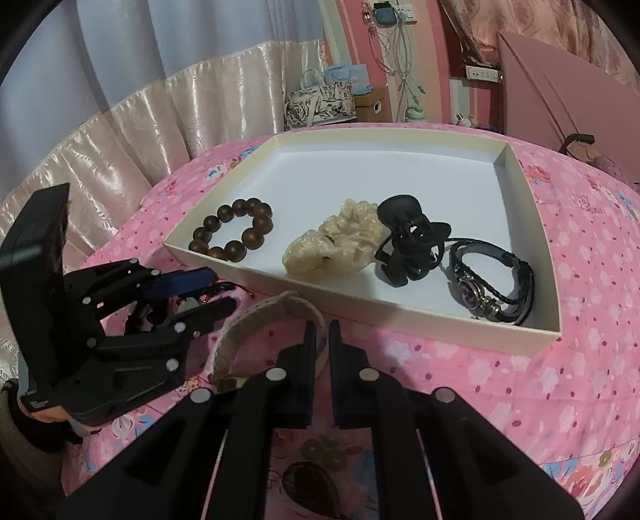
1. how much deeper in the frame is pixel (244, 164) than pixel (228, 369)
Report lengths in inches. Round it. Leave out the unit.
6
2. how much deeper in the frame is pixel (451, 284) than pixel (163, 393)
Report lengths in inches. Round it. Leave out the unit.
2
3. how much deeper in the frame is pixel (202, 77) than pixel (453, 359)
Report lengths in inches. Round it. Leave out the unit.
12
